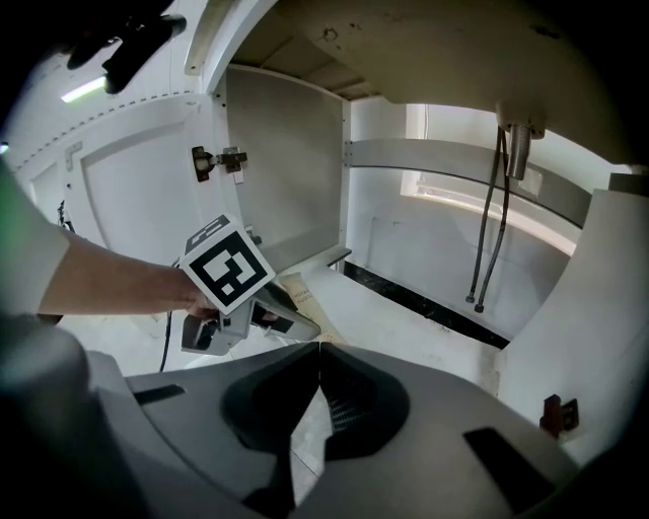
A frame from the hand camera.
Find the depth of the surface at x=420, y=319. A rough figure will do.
Maybe 11 in.

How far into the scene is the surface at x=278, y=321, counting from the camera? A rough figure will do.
It's about 7 in away.

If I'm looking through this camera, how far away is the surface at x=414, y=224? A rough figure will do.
About 18 in.

